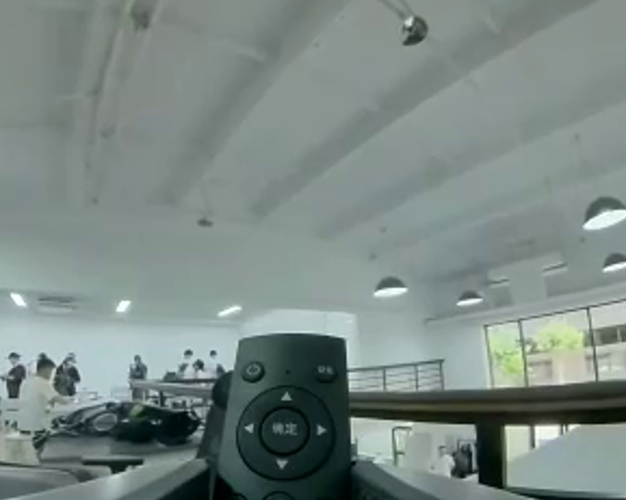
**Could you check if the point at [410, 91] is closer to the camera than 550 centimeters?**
Yes

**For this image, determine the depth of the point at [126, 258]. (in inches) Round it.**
160 inches

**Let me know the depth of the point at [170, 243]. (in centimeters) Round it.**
443 centimeters

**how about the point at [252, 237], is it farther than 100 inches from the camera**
Yes

